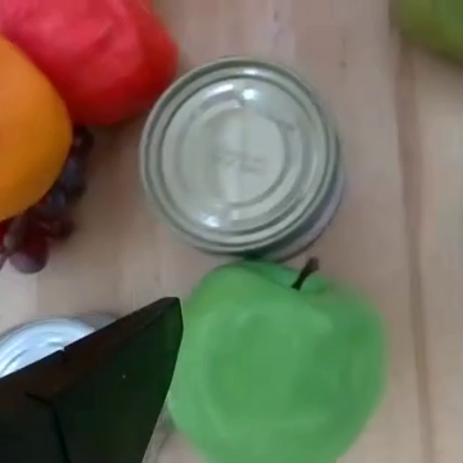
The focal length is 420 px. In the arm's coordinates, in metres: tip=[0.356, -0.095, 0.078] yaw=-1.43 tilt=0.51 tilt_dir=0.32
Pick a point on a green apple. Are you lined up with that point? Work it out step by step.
Green apple: pixel (274, 367)
Where the gripper would land: (323, 306)
Error right in the image ≈ -0.016 m
Error up in the image ≈ -0.019 m
Image right, in the arm's axes = (cos(yaw), sin(yaw)) = (cos(-1.43), sin(-1.43)) = (0.140, -0.990)
Image up, in the arm's axes = (-sin(yaw), cos(yaw)) = (0.990, 0.140)
Move = error right · image right + error up · image up = -0.016 · (0.140, -0.990) + (-0.019) · (0.990, 0.140) = (-0.021, 0.013) m
Target = tip + move = (0.356, -0.095) + (-0.021, 0.013) = (0.335, -0.082) m
Distance to move = √((-0.021)² + 0.013²) = 0.025 m
Lined up (within 0.02 m)? 0.025 ≥ 0.02, so no
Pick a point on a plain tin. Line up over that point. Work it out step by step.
Plain tin: pixel (239, 154)
Where the gripper would land: (323, 306)
Error right in the image ≈ -0.031 m
Error up in the image ≈ 0.058 m
Image right, in the arm's axes = (cos(yaw), sin(yaw)) = (cos(-1.43), sin(-1.43)) = (0.140, -0.990)
Image up, in the arm's axes = (-sin(yaw), cos(yaw)) = (0.990, 0.140)
Move = error right · image right + error up · image up = -0.031 · (0.140, -0.990) + 0.058 · (0.990, 0.140) = (0.053, 0.039) m
Target = tip + move = (0.356, -0.095) + (0.053, 0.039) = (0.409, -0.056) m
Distance to move = √(0.053² + 0.039²) = 0.066 m
Lined up before the move (within 0.02 m)? 0.066 ≥ 0.02, so no
